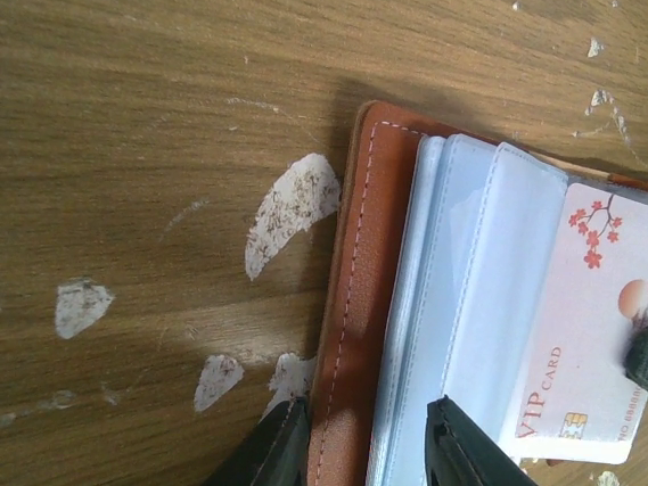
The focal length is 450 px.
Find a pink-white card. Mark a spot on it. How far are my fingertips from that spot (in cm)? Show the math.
Where the fingertips would meet: at (366, 427), depth ≈ 9.5 cm
Pink-white card: at (623, 254), depth ≈ 13.5 cm
Forward = object depth − fingertip depth = 13.5 − 9.5 = 4.0 cm
Right of the fingertips ≈ 7.8 cm
Down from the fingertips ≈ -3.8 cm
Total distance = √(forward² + right² + down²) = √(4.0² + 7.8² + (-3.8)²) = 9.6 cm
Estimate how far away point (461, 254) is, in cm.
9.5
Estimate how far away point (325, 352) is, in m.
0.093
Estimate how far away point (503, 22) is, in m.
0.111
